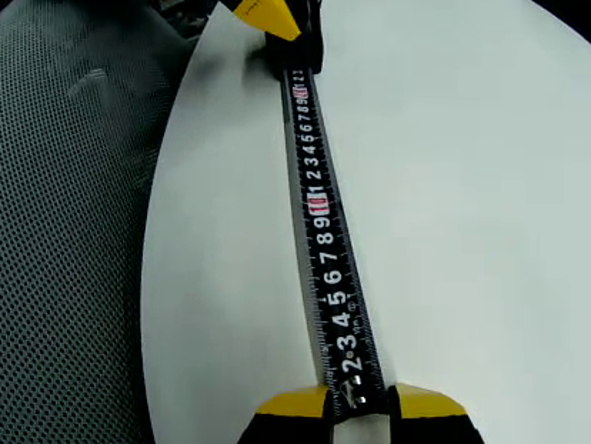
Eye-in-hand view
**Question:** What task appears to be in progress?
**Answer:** Pulling out a tape measure

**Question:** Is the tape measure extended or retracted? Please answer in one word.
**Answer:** Extended

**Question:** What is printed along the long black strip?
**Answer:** Numbers and graduation marks

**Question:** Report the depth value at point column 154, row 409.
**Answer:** ~13.1 centimeters

